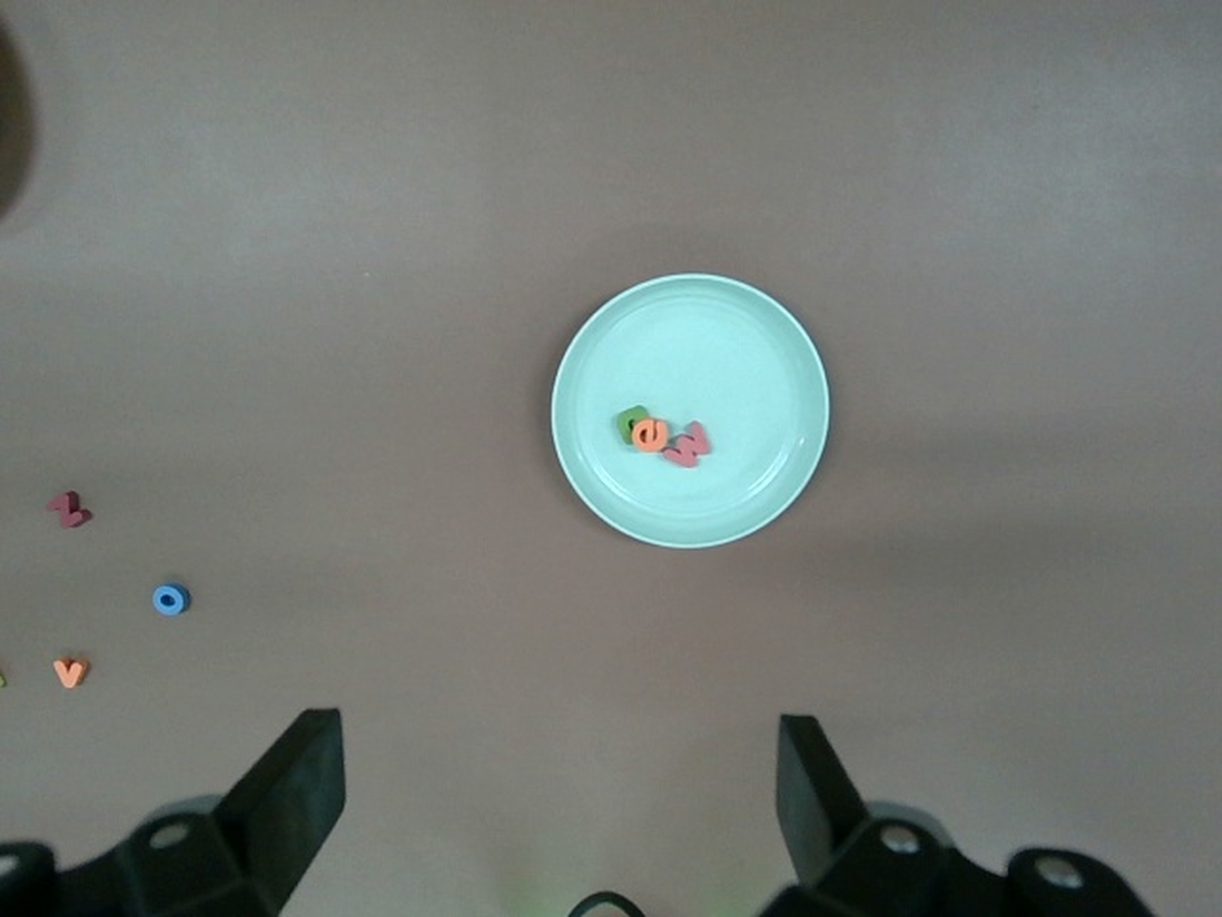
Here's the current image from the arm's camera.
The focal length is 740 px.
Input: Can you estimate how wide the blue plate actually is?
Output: 197 mm
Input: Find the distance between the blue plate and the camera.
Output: 534 mm
